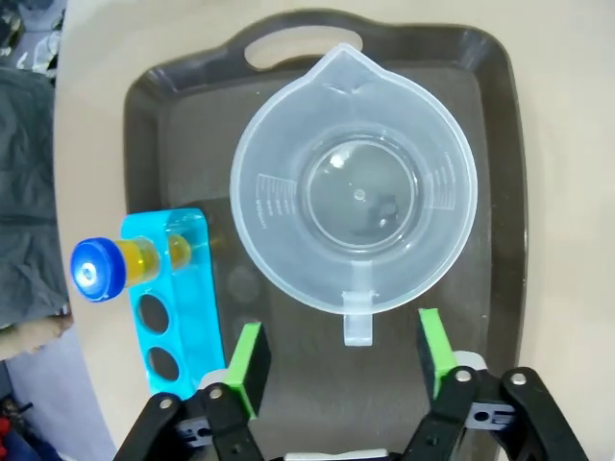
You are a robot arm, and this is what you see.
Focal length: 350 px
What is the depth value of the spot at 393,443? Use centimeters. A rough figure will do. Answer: ~26 centimeters
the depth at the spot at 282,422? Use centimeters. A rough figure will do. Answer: ~27 centimeters
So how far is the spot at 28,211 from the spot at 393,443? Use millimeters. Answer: ~457 millimeters
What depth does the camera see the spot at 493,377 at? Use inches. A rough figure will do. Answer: ~4 inches
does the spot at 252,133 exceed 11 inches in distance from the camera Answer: no
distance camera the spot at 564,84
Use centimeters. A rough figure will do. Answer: ~21 centimeters
